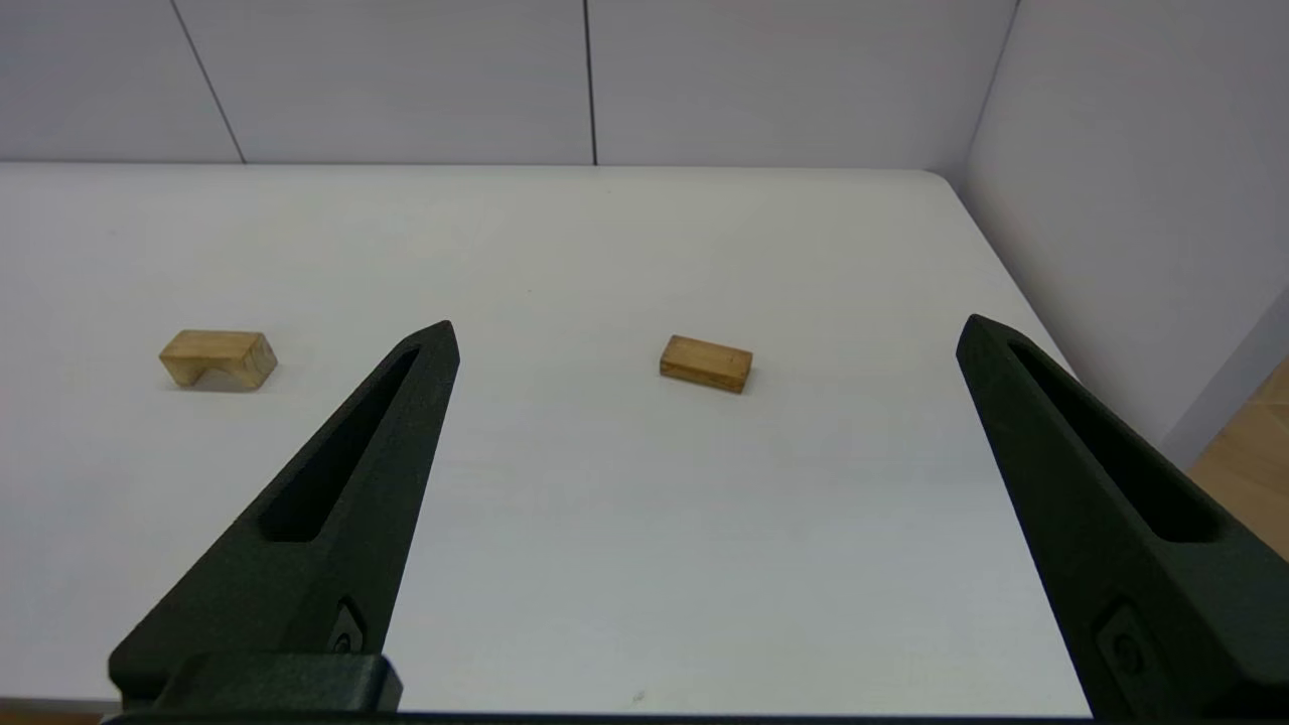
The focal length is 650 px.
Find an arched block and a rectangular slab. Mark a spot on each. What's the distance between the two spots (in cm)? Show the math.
Arched block: at (220, 357), depth ≈ 42.2 cm
Rectangular slab: at (705, 363), depth ≈ 43.1 cm
Difference across the image ≈ 31.8 cm
Depth difference = 43.1 - 42.2 = 0.9 cm
Distance = √(difference across the image² + depth difference²) = √(31.8² + 0.9²) = 31.8 cm
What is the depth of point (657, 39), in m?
0.609
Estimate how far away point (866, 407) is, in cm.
41.5
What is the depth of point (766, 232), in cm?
58.7
